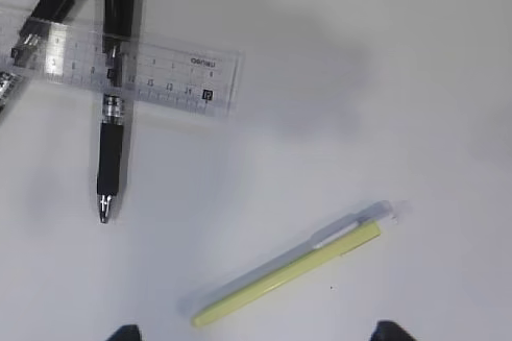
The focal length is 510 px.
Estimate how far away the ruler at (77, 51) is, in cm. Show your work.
Actual size ≈ 3.3 cm
Edge pixels: (70, 85), (83, 23)
Apparent size = √((83 - 70)² + (85 - 23)²) = 63 px
Depth = focal length · actual size / apparent size = 510 · 3.3 / 63 = 26.7 cm
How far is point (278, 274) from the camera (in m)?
0.280
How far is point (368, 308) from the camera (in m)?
0.292
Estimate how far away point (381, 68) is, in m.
0.273
